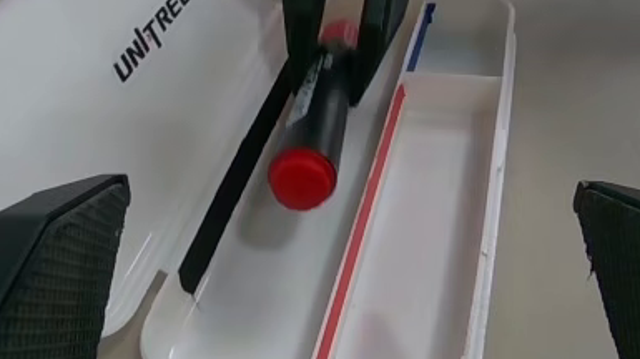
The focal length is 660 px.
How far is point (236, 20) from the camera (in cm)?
25.5
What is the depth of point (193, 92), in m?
0.23
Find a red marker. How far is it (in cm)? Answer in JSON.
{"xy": [315, 130], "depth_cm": 20.8}
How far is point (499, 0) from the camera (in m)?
0.28
